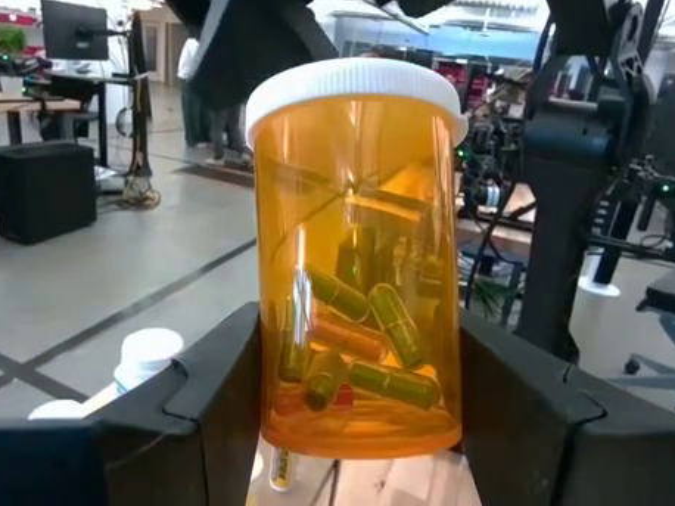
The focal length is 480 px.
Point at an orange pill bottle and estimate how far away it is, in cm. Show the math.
Position in the image: (357, 276)
Endpoints: (350, 97), (363, 457)
Span in pixels = sqrt((363 - 350)^2 + (457 - 97)^2) = 360 px
True span ≈ 6.6 cm
Depth = focal length * true span / span in pixels = 480 * 6.6 / 360 = 8.8 cm
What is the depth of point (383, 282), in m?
0.09
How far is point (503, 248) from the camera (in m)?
1.45
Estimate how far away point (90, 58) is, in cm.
400.7
